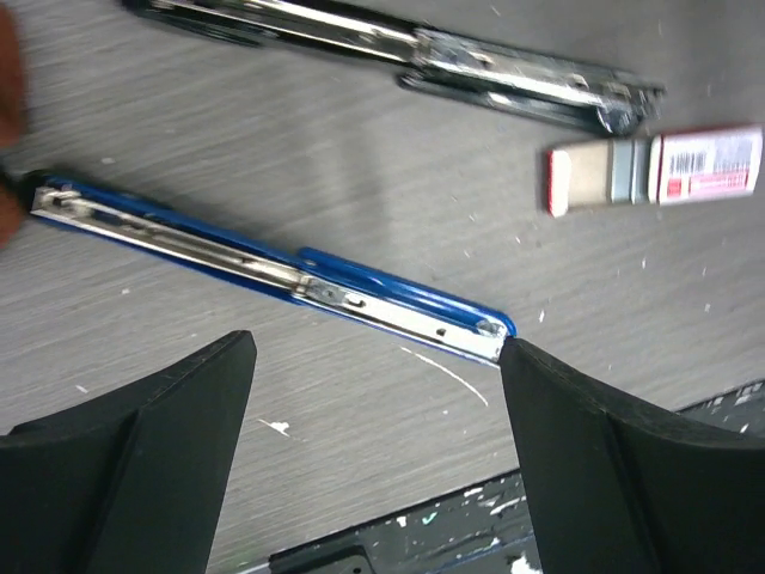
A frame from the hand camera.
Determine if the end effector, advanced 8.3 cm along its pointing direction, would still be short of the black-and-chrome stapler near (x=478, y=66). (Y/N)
Y.
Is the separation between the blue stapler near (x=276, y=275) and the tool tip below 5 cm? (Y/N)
N.
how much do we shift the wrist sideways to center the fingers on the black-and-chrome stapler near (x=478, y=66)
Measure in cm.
Right by 5.1 cm.
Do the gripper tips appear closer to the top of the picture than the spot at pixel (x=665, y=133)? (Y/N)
N.
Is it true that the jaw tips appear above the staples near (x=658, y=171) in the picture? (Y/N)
N.
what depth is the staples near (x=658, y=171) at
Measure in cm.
29.0 cm.
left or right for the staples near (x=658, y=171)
Right.
